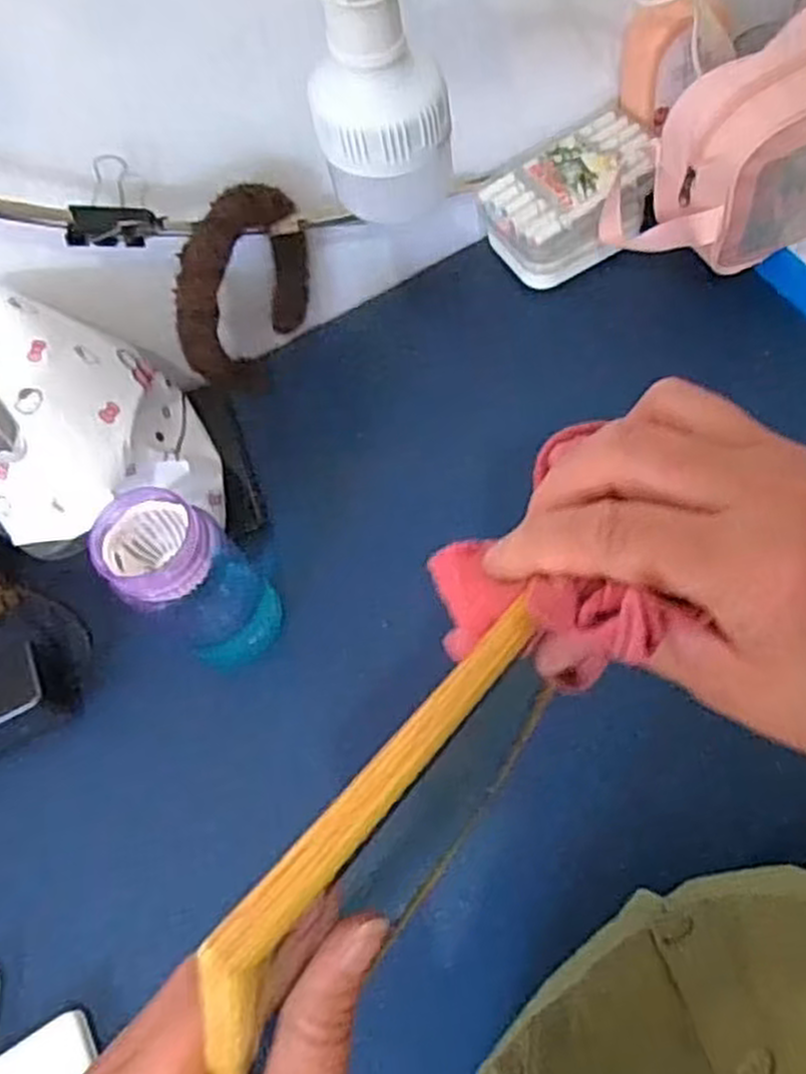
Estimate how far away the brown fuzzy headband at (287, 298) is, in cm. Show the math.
Opposite edges: (239, 183), (238, 387)
Physical size ≈ 16.1 cm
Size in the image = √((239 - 238)² + (387 - 183)²) = 204 px
Focal length ≈ 800 px
Distance from the camera = focal length × physical size / size in the image = 800 × 16.1 / 204 = 63.1 cm
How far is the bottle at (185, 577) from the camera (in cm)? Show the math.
Opposite edges: (103, 510), (277, 637)
Physical size ≈ 14.8 cm
Size in the image = √((277 - 103)² + (637 - 510)²) = 215 px
Distance from the camera = focal length × physical size / size in the image = 800 × 14.8 / 215 = 55.1 cm
